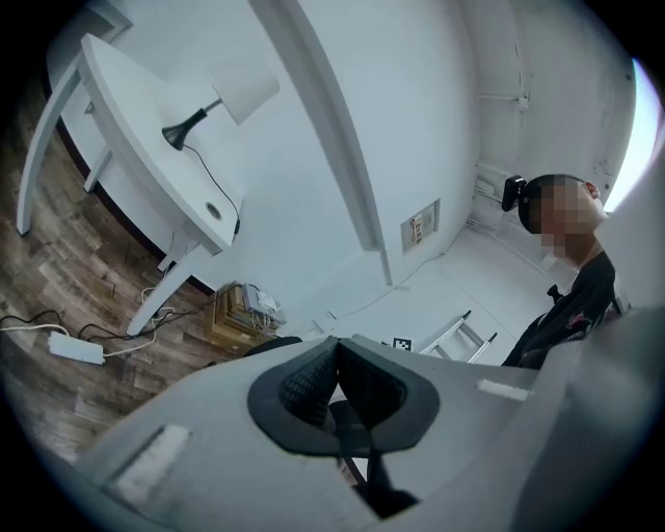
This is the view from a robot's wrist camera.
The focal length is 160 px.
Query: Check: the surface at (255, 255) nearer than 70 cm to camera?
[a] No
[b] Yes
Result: [a] No
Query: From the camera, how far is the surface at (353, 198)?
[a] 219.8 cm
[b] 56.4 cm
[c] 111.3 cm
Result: [c] 111.3 cm
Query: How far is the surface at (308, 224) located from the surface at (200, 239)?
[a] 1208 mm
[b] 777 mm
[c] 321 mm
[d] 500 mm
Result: [b] 777 mm
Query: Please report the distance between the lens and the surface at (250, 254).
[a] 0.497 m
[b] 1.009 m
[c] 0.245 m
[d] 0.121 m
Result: [b] 1.009 m
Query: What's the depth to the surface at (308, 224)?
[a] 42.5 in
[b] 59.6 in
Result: [a] 42.5 in
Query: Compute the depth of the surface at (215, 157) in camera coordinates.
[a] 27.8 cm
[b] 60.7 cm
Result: [b] 60.7 cm
